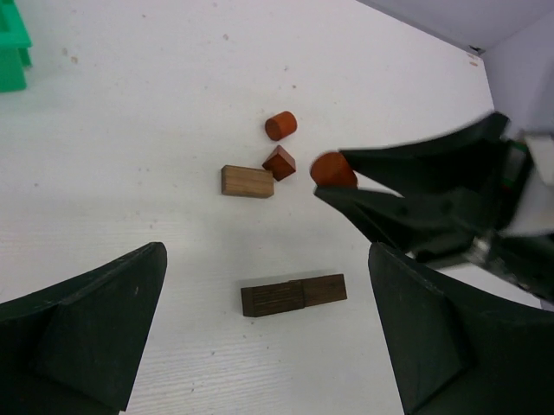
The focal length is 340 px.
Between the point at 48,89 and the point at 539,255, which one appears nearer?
the point at 539,255

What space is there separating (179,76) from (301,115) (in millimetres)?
170

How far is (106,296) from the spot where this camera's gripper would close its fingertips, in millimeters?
65

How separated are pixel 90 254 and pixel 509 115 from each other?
0.881 m

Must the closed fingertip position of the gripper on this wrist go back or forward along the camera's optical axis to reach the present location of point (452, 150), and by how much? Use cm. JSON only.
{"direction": "forward", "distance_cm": 6.6}

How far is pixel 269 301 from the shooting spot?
0.340m

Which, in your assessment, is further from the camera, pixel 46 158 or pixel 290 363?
pixel 290 363

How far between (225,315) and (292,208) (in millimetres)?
153

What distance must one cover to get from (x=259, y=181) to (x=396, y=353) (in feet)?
0.975

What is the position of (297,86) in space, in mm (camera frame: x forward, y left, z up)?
(481, -21, 176)

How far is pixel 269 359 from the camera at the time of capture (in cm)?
36.0

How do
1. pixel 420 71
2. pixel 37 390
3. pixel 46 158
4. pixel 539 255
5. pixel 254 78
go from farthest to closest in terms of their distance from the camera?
pixel 420 71 > pixel 254 78 > pixel 46 158 > pixel 539 255 > pixel 37 390

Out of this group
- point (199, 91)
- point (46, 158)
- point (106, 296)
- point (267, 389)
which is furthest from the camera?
point (199, 91)

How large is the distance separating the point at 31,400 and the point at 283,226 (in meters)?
0.343

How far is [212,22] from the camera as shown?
428 millimetres

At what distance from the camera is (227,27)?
439 millimetres

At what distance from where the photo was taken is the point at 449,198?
0.199 m

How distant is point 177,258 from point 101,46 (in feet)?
0.771

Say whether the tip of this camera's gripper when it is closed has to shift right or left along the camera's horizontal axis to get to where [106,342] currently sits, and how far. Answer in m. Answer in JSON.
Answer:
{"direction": "left", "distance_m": 0.045}

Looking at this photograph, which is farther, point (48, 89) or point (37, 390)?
point (48, 89)

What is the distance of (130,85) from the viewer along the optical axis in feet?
1.162

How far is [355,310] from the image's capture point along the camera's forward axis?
0.436 m

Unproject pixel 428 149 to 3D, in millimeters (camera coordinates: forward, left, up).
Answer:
(229, -100, 42)

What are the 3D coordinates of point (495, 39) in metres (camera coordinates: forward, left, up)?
(0.798, -0.510, 0.410)

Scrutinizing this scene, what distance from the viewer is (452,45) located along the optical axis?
748 millimetres

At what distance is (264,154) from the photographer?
42.3cm

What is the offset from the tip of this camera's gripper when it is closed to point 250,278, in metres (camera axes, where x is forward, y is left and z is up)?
(0.222, 0.027, -0.051)
